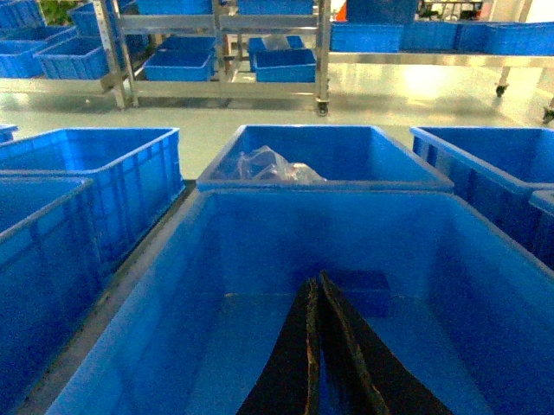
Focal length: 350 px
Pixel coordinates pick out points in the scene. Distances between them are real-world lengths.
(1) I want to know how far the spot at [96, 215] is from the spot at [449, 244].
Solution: The spot at [96, 215] and the spot at [449, 244] sit about 48.8cm from each other.
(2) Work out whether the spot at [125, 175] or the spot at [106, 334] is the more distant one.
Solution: As for the spot at [125, 175] and the spot at [106, 334], the farther away is the spot at [125, 175].
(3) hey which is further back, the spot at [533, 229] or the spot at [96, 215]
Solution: Looking at the spot at [533, 229] and the spot at [96, 215], the one further back is the spot at [96, 215].
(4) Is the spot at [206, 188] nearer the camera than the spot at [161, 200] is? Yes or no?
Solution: yes
